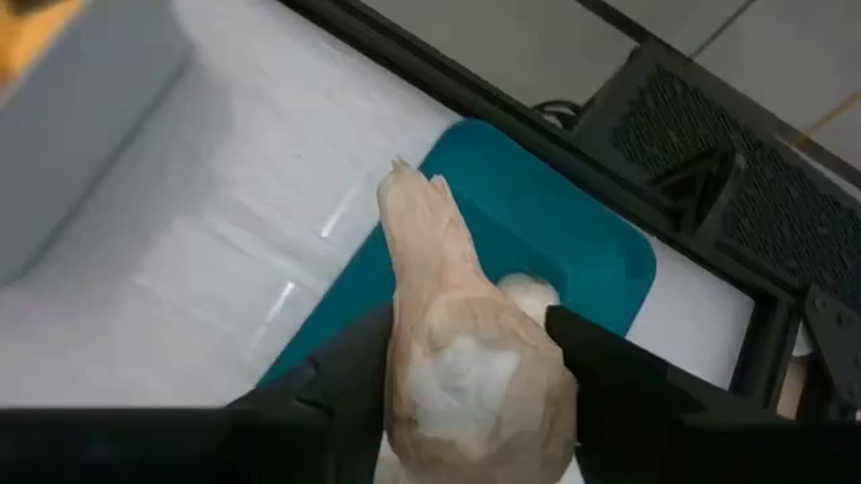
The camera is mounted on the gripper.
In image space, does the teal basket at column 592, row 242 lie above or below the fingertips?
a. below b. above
b

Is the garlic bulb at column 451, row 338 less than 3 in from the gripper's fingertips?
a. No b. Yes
b

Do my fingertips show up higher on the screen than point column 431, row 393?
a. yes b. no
a

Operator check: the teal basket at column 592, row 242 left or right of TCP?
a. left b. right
b

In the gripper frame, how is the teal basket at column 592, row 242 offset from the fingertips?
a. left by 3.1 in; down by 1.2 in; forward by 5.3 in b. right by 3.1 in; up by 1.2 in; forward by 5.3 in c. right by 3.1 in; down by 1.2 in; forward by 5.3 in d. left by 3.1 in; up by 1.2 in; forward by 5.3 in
c

